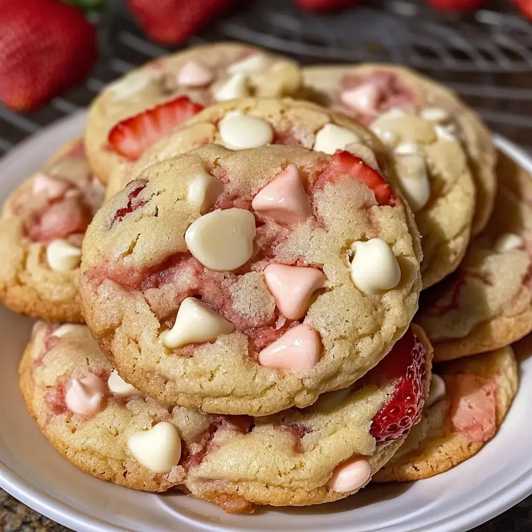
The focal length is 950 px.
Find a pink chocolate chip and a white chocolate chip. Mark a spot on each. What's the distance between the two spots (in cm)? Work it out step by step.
Pink chocolate chip: pixel (293, 350), depth ≈ 18.3 cm
White chocolate chip: pixel (195, 325), depth ≈ 18.3 cm
Difference across the image ≈ 1.9 cm
Depth difference = 18.3 − 18.3 = 0.0 cm
Straight-line distance = √(difference across the image² + depth difference²) = √(1.9² + 0.0²) = 1.9 cm
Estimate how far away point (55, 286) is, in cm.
22.0
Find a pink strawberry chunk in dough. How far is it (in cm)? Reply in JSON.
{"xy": [472, 406], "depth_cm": 21.1}
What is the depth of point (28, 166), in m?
0.266
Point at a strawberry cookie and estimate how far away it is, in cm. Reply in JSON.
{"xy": [221, 440], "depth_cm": 19.5}
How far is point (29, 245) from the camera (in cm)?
23.0
